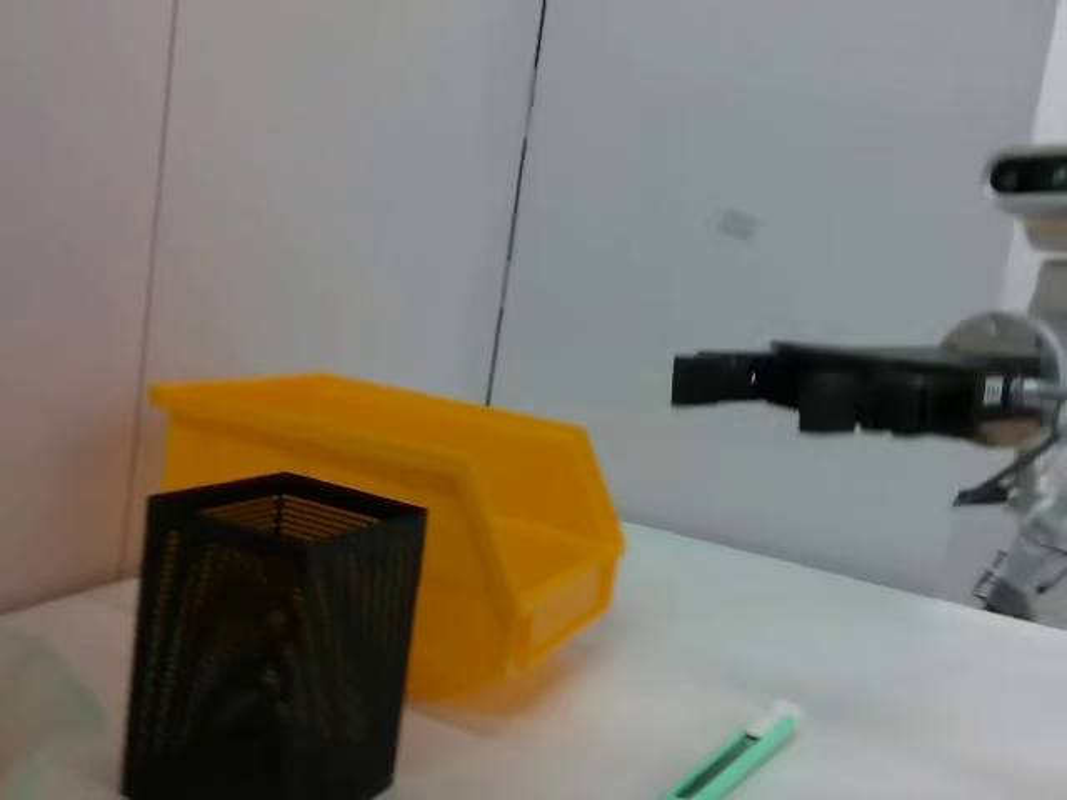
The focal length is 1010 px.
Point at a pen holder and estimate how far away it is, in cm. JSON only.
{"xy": [277, 644], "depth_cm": 32.6}
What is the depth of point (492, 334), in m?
0.91
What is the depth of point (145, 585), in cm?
34.8
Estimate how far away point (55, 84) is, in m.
0.49
